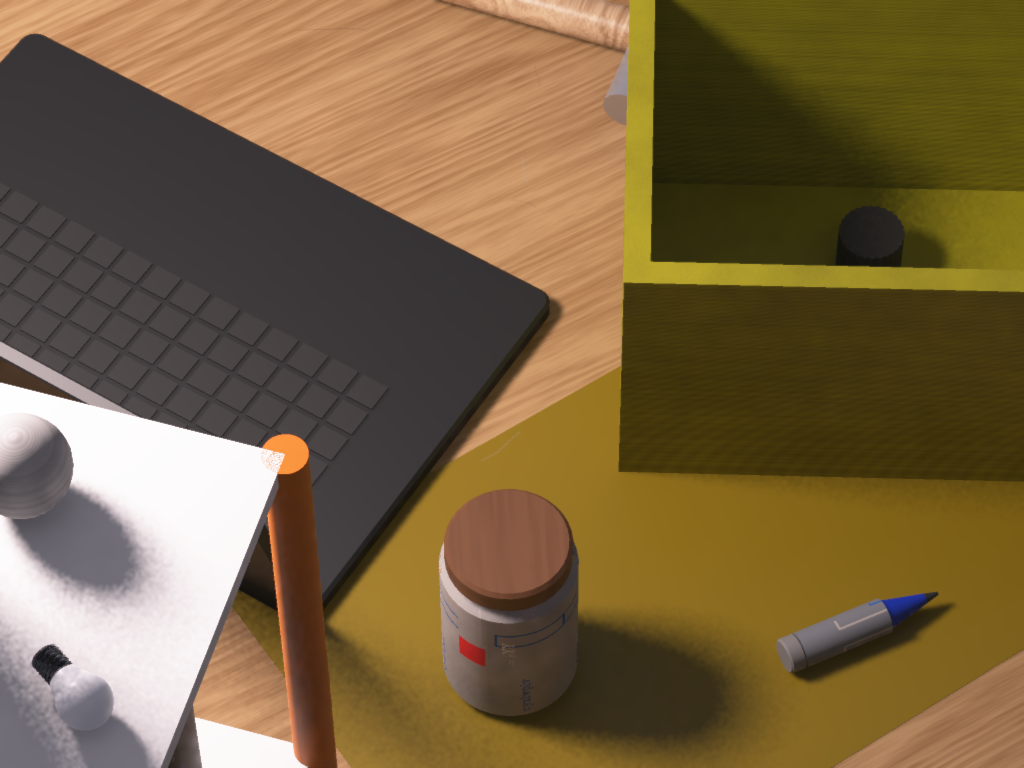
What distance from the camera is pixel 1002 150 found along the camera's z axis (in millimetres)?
2127

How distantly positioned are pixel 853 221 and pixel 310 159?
304mm

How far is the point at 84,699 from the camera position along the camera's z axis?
1419 mm

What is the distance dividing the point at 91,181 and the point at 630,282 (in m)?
0.376

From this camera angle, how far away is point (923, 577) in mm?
2022

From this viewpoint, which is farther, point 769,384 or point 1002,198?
point 1002,198

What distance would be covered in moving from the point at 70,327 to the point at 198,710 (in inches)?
9.42

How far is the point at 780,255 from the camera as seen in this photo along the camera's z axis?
213.3 cm

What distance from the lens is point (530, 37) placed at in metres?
2.224

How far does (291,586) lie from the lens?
1565 mm

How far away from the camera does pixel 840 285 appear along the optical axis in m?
1.917

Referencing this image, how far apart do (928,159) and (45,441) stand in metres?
0.796

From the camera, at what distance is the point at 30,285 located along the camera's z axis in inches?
83.21

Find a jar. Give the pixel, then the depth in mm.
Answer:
[509,602], 1885 mm

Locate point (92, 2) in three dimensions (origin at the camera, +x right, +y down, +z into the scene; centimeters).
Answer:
(-23.9, -21.7, 224.1)

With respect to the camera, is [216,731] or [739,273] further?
[739,273]

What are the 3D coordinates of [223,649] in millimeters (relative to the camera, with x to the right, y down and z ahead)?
(-147, 135, 2002)

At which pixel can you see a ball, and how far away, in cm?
(32, 465), 145.7 cm
